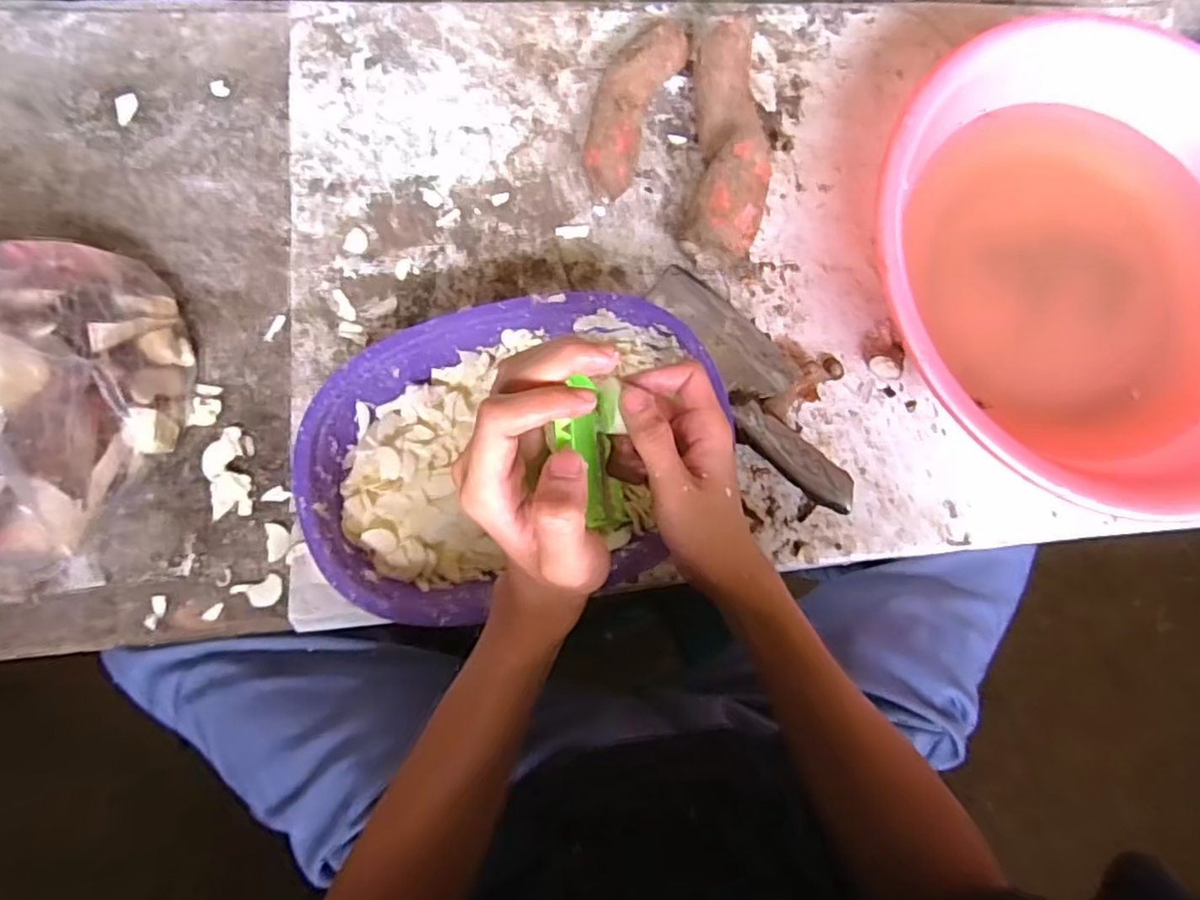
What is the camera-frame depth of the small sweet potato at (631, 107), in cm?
60.4
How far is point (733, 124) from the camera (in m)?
0.56
